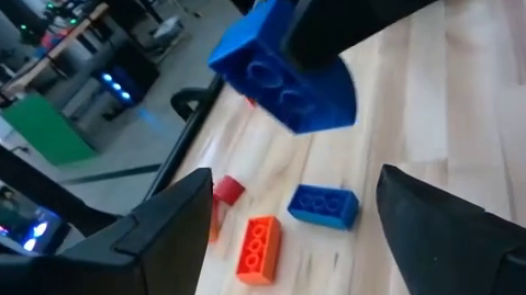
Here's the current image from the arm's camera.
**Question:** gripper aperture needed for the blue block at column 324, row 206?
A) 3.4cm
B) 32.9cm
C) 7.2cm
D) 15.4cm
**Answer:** A) 3.4cm

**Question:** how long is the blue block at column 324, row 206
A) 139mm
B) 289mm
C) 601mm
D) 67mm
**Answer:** D) 67mm

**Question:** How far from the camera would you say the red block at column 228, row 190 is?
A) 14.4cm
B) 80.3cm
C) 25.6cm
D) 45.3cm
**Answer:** D) 45.3cm

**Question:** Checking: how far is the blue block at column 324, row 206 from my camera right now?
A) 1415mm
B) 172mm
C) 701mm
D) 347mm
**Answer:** D) 347mm

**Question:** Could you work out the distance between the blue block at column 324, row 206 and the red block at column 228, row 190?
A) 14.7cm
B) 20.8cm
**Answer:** A) 14.7cm

